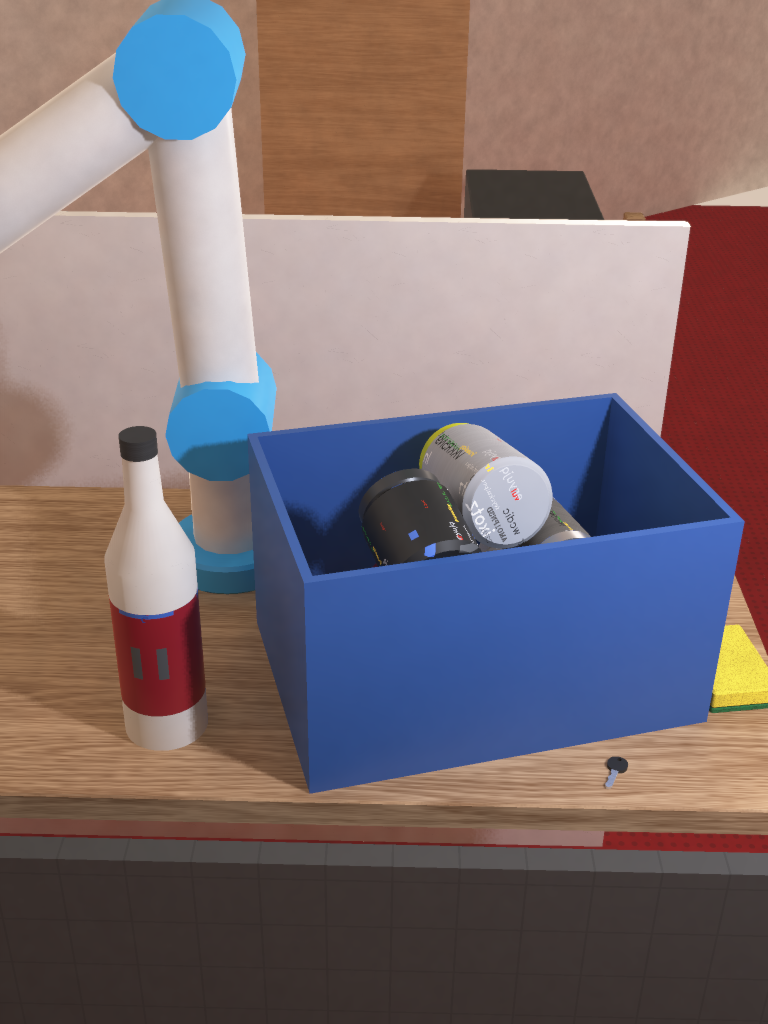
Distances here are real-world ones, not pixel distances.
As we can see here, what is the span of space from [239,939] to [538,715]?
34.8 cm

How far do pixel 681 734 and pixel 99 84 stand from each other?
0.782 meters

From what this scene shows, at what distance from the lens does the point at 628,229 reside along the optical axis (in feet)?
5.458

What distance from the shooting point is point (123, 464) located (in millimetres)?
994

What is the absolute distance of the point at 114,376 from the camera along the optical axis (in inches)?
70.49

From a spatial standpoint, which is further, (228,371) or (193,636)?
(228,371)

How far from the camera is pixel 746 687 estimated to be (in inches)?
45.62

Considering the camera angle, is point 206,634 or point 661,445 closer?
point 661,445

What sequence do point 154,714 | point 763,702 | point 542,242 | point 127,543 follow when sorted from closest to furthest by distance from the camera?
point 127,543 → point 154,714 → point 763,702 → point 542,242

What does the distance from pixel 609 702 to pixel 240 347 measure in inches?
19.41

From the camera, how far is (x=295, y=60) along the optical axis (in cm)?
322.8

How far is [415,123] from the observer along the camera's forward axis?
3.305 metres

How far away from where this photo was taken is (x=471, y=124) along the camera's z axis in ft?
15.433

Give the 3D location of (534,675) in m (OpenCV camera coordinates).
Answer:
(0.130, 0.142, 1.066)

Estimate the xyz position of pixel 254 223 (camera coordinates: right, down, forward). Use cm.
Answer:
(-17.6, -39.1, 167.0)

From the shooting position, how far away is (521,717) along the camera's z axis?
1.087 m

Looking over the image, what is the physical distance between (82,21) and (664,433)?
212.6cm

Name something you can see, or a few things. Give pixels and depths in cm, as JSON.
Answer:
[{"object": "bottle", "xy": [154, 607], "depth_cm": 103.1}, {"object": "jar", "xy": [489, 483], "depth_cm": 105.3}]
